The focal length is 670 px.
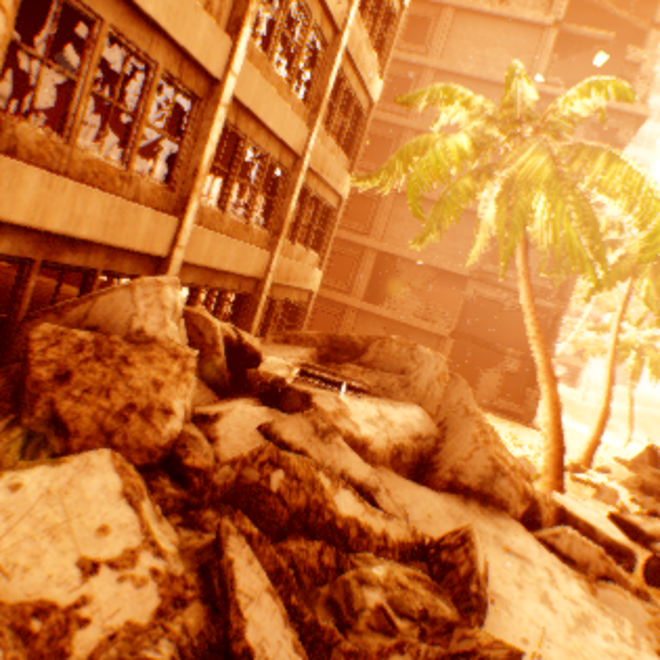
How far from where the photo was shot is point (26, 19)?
11.9 m

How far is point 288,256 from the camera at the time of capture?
693 inches

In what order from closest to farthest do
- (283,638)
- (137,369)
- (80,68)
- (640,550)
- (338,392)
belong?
(283,638), (137,369), (80,68), (338,392), (640,550)

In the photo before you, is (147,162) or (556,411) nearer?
(556,411)

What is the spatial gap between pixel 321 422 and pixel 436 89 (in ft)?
43.3

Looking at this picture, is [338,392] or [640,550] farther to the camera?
[640,550]

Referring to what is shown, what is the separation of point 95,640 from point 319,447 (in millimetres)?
4090

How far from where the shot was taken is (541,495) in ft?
36.0

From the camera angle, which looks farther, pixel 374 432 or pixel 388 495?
pixel 374 432

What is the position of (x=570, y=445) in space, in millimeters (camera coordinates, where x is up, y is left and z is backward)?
(-5312, -11144, -31439)

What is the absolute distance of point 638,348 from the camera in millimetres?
41620

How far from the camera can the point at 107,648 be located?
13.7 ft

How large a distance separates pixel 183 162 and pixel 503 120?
33.9 feet

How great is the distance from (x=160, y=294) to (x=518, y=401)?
35763 mm

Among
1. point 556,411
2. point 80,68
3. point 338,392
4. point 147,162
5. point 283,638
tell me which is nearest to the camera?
point 283,638

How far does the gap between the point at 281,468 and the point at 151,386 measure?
74.3 inches

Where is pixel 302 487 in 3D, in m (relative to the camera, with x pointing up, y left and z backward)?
(-1.47, 0.26, -6.33)

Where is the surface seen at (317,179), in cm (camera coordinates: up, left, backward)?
(405, 36, -1786)

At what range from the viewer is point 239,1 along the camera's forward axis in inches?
426

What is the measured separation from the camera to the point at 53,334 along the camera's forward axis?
7.35 m

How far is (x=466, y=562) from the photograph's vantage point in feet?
21.8

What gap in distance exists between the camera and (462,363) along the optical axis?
4284 centimetres

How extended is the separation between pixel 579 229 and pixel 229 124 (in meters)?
8.01
